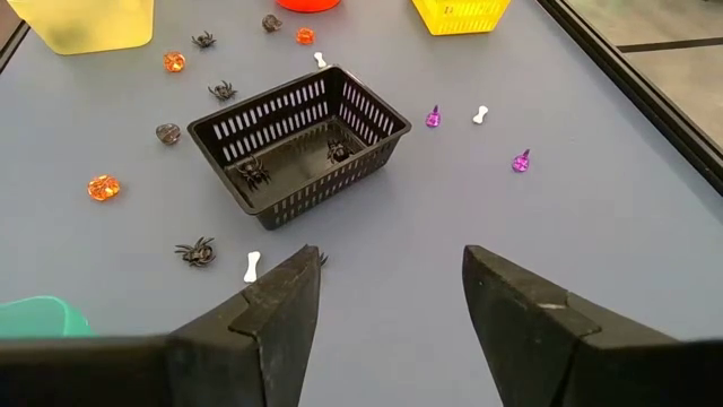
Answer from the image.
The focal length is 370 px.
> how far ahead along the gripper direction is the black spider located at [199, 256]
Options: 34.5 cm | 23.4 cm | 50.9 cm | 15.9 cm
15.9 cm
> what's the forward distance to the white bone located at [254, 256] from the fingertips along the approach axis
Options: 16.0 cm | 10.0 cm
16.0 cm
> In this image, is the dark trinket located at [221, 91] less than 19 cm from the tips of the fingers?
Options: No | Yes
No
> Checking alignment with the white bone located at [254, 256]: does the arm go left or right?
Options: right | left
left
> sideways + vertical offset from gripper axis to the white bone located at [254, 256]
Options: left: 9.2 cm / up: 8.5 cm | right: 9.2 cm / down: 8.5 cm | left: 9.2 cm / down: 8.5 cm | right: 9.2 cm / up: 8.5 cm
left: 9.2 cm / down: 8.5 cm
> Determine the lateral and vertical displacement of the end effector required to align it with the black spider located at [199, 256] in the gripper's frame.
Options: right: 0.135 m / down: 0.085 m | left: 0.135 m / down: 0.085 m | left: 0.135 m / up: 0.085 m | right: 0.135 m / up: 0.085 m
left: 0.135 m / down: 0.085 m
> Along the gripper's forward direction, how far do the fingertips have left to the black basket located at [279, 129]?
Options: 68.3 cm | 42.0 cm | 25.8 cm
25.8 cm
